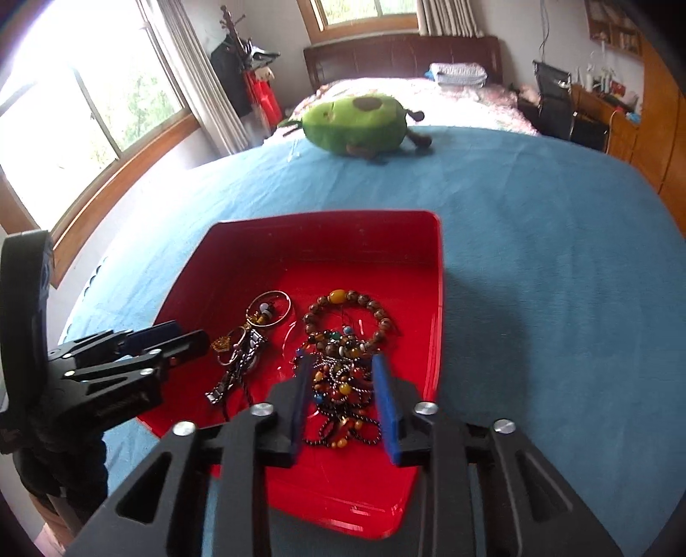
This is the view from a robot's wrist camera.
[INFO] pixel (427, 201) depth estimate: 30.1 cm
[INFO] pixel (492, 332) range from camera: 19.4 cm
[INFO] distant one of pixel (364, 426), pixel (281, 82): pixel (281, 82)
[INFO] dist pixel (367, 393) to pixel (492, 332): 11.6 cm
[INFO] pixel (312, 195) depth value: 36.5 cm
[INFO] pixel (386, 77) camera distance: 176.9 cm
[INFO] pixel (367, 393) distance to camera: 19.0 cm
